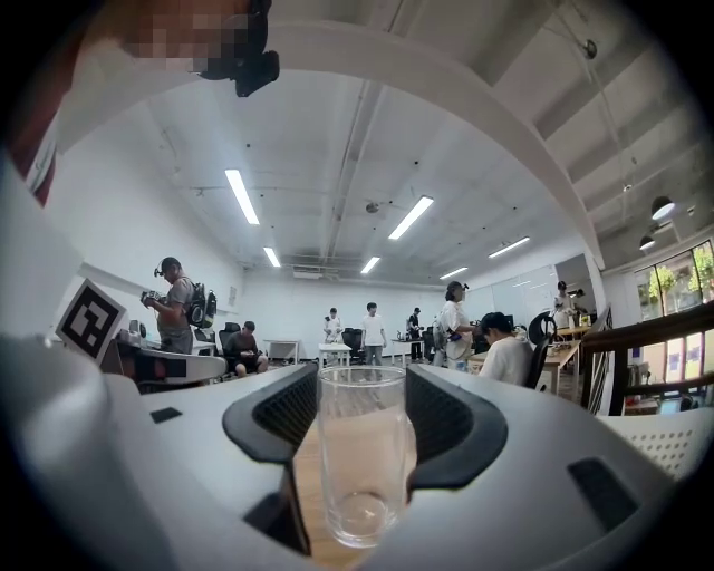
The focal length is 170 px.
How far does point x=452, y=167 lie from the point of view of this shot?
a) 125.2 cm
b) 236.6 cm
b
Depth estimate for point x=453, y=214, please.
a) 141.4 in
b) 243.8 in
a
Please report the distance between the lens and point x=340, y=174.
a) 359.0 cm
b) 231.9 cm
b
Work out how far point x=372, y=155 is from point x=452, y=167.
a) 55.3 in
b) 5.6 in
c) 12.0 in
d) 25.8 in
a
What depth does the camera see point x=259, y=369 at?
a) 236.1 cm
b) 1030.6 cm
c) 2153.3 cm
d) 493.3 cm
a
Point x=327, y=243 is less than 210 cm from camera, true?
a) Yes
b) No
b
